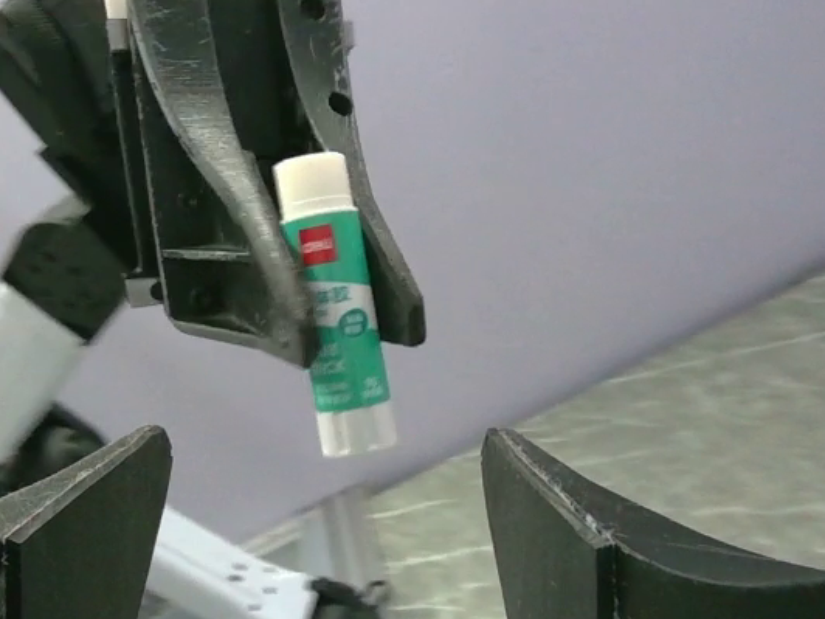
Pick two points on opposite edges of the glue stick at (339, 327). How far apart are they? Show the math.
True size ≈ 7.3 cm
Endpoints: (310, 156), (361, 452)
Size in pixels = √((361 - 310)² + (452 - 156)²) = 300 px
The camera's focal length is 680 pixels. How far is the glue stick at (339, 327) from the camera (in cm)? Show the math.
Distance from the camera = focal length × true size / size in pixels = 680 × 7.3 / 300 = 16.5 cm
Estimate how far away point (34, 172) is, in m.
0.68
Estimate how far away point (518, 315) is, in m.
0.80
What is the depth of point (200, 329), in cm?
20.5
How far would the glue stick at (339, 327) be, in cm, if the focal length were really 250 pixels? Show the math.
Distance from the camera = focal length × true size / size in pixels = 250 × 7.3 / 300 = 6.1 cm
